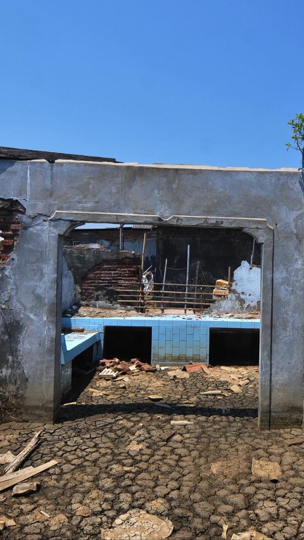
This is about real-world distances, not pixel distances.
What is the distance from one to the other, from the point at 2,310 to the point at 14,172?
165cm

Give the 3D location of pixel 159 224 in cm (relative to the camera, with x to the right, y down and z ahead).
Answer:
(9, -55, 467)

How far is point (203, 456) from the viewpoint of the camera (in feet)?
13.0

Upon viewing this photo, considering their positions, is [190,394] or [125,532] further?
[190,394]

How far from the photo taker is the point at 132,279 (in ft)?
36.4

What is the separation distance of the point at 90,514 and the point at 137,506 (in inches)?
15.1

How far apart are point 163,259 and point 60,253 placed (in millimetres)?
14263

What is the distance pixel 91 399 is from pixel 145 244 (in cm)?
1385

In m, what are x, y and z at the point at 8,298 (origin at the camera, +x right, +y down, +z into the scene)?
(-1.71, 0.34, 4.58)

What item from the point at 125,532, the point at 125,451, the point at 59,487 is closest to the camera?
the point at 125,532

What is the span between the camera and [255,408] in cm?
548

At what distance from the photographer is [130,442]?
167 inches

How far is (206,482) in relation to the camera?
137 inches

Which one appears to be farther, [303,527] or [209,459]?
[209,459]

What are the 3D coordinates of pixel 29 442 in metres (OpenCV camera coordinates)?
(-1.31, 1.84, 4.09)

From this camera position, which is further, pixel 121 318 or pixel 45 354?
pixel 121 318

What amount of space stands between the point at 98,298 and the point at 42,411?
6.22 m

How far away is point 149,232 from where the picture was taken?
18906mm

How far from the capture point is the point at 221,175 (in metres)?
4.65

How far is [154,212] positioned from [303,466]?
3129 millimetres

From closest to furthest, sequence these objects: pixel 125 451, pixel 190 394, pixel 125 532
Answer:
pixel 125 532 → pixel 125 451 → pixel 190 394

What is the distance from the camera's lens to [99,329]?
8.42 metres

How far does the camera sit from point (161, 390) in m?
6.34
